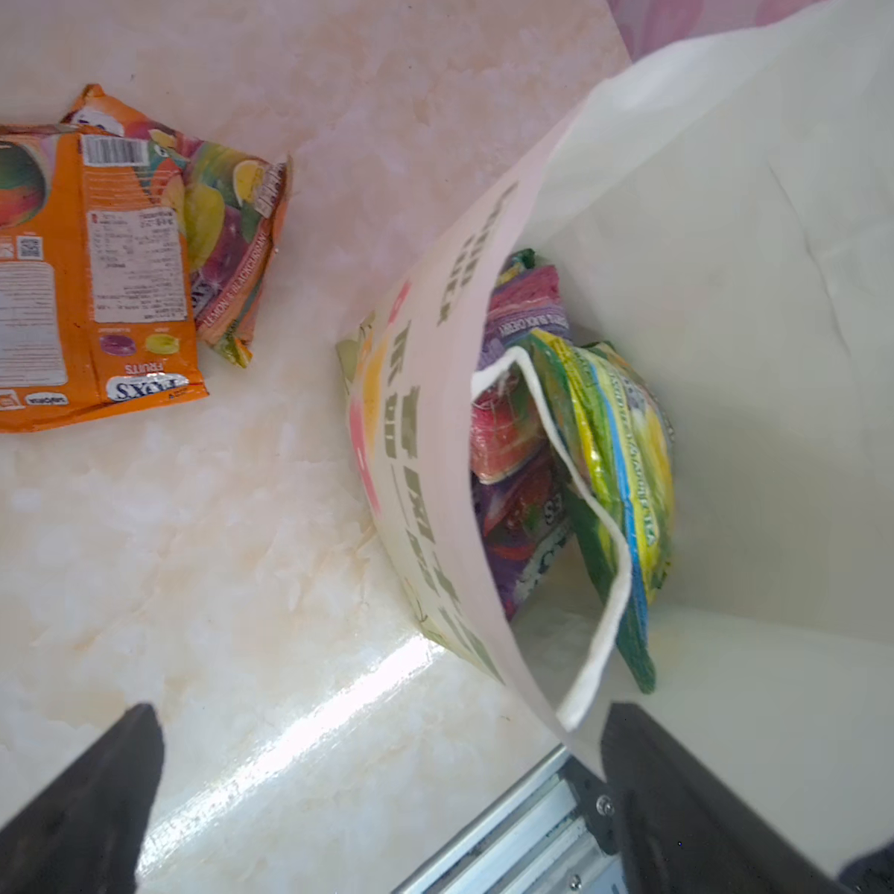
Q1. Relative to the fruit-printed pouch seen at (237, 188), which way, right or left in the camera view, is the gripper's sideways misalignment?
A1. right

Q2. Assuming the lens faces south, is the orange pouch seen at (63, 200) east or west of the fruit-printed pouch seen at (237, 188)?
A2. east

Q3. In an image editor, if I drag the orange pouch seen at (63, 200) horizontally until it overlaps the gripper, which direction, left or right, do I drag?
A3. right

